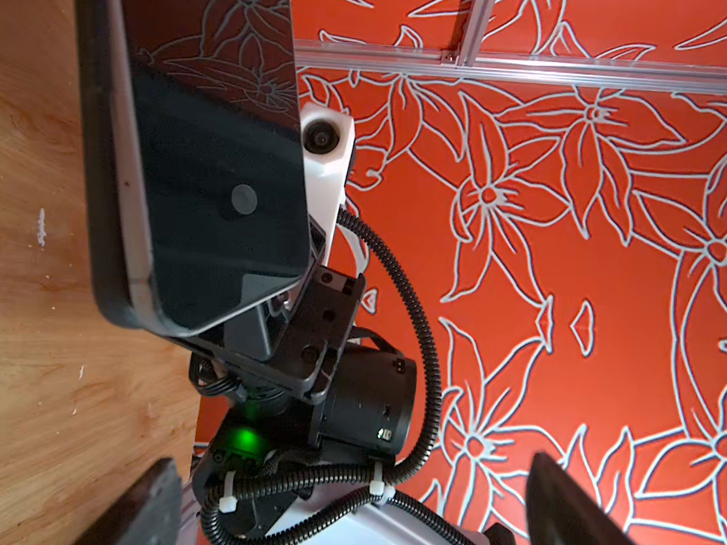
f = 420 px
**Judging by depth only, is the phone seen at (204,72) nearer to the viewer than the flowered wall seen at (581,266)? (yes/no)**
yes

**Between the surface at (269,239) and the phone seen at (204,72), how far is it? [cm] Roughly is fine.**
5 cm

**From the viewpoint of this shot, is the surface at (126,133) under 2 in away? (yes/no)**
no

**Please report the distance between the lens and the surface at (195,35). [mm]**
101 mm

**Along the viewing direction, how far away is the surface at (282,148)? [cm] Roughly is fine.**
13 cm

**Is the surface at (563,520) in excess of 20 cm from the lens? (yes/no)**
no

